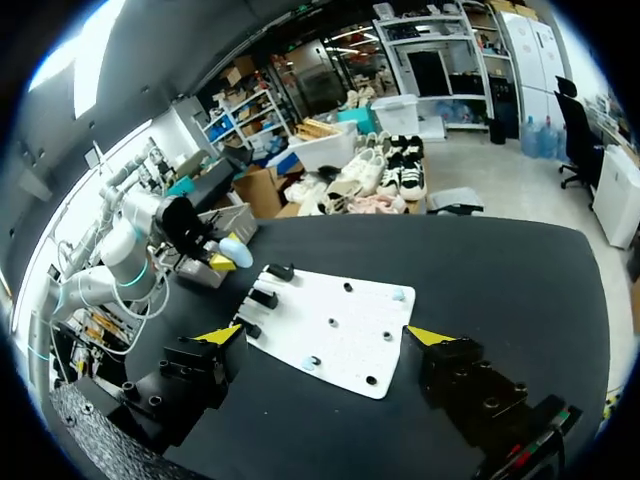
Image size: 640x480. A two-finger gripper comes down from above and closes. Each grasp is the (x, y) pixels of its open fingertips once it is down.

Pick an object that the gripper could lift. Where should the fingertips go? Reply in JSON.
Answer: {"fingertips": [[386, 303], [412, 297]]}

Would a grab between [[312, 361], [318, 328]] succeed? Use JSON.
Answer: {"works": false, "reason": "finger_hits_object"}

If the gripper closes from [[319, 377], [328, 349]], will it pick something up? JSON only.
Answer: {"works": false, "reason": "slips"}

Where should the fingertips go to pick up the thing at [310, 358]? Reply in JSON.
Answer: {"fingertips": [[310, 374], [319, 347]]}

